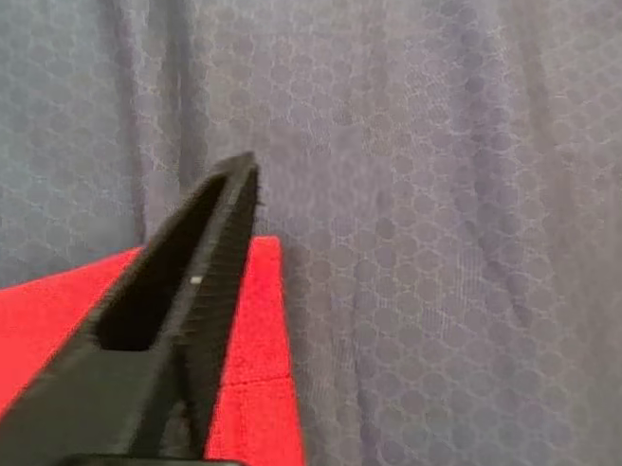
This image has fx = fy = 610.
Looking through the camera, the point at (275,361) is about 7 inches away.
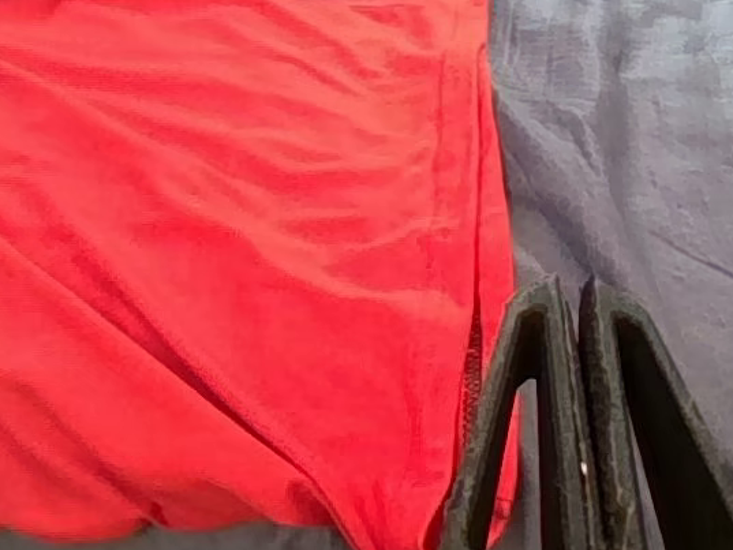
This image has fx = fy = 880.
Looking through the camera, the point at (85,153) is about 17 inches away.
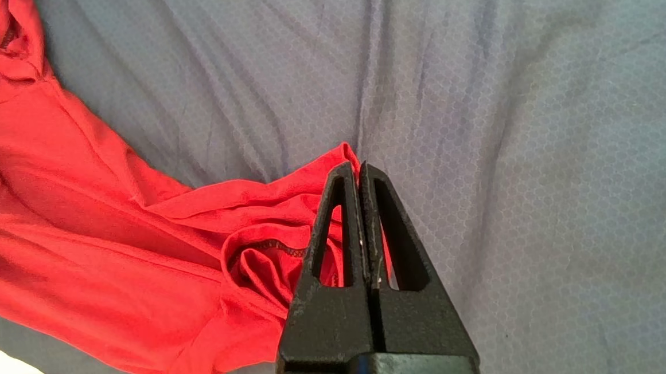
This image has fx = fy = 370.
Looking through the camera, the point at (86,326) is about 13 inches away.
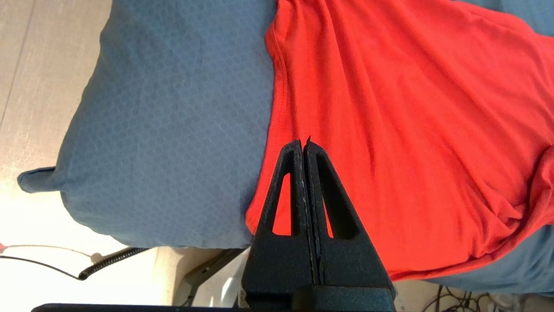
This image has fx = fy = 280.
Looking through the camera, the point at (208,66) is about 9 inches away.
